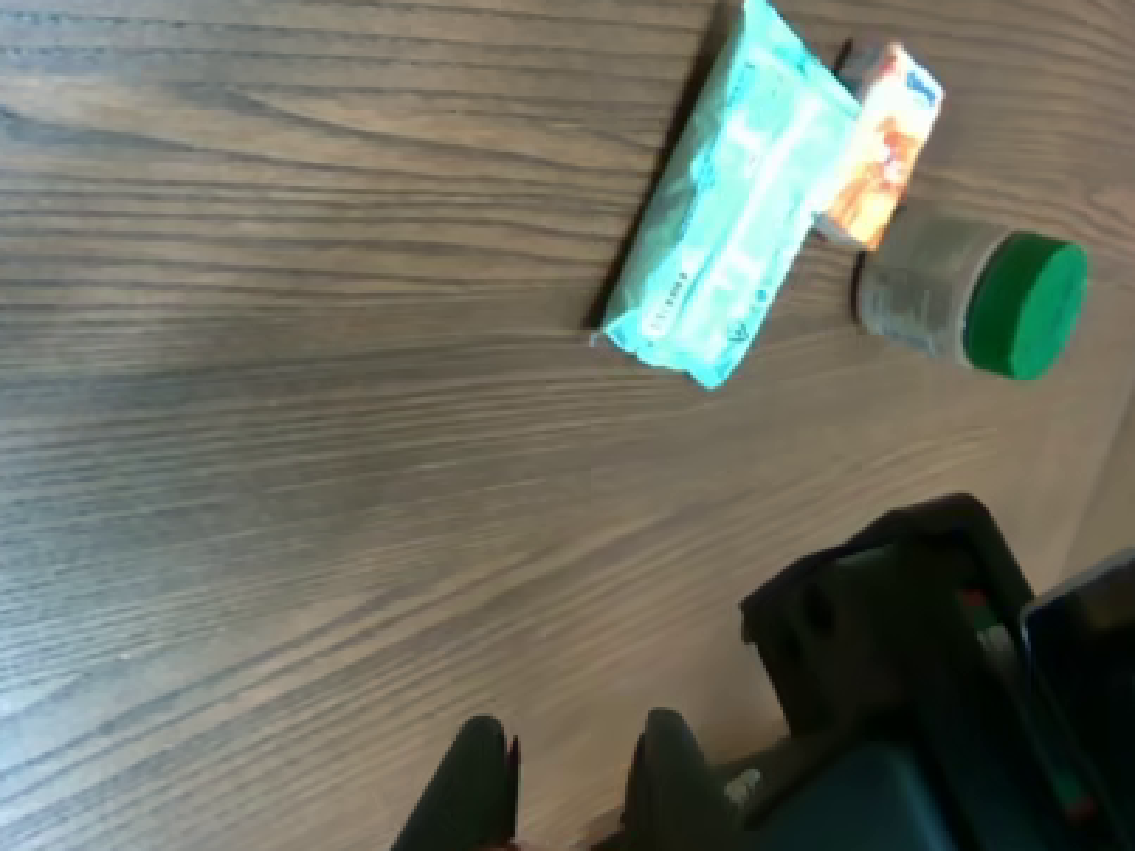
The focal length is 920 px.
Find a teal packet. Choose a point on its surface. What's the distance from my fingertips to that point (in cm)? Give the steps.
Where the fingertips would meet: at (541, 763), depth ≈ 9.5 cm
Teal packet: at (756, 170), depth ≈ 33.5 cm
Ahead = object depth - fingertip depth = 33.5 - 9.5 = 24.0 cm
Right of the fingertips ≈ 7.6 cm
Down from the fingertips ≈ -13.2 cm
Straight-line distance = √(ahead² + right² + down²) = √(24.0² + 7.6² + (-13.2)²) = 28.4 cm
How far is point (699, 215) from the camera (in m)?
0.33
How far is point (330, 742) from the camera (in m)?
0.34
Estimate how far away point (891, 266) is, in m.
0.43
